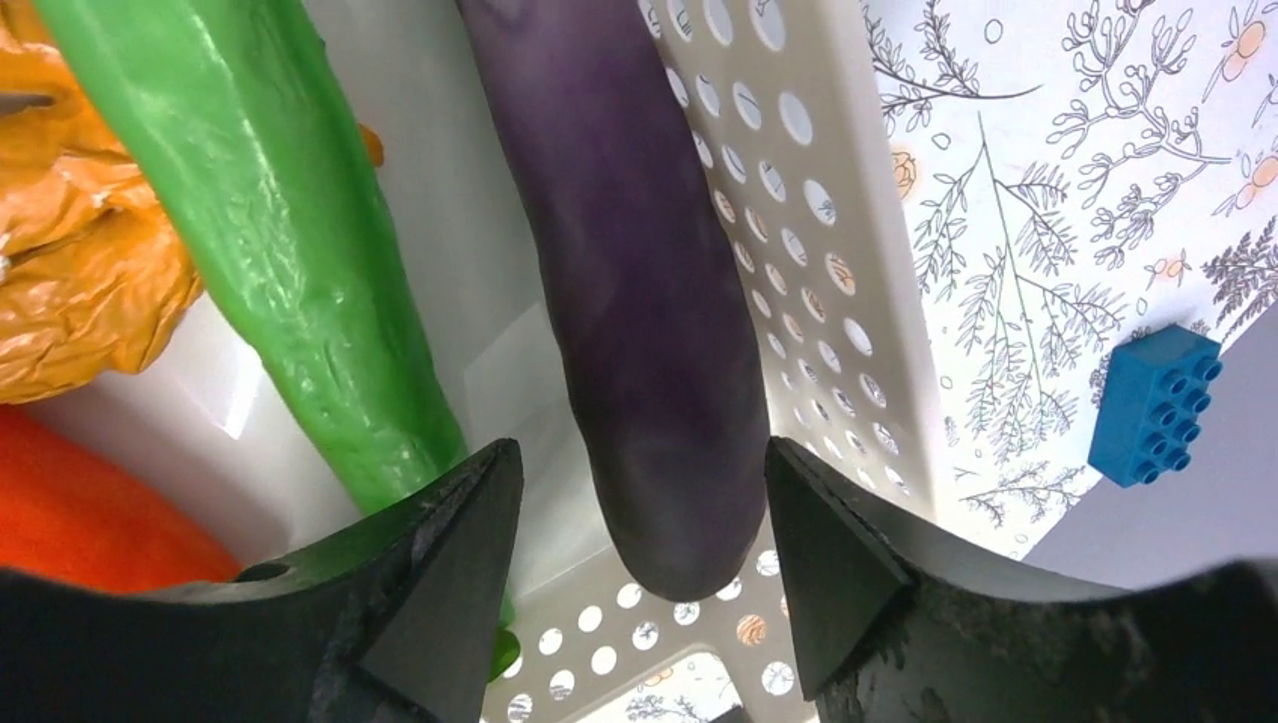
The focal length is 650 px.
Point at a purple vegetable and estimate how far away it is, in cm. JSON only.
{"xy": [650, 317], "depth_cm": 14.0}
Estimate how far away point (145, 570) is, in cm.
14.2
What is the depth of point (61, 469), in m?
0.135
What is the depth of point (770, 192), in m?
0.125
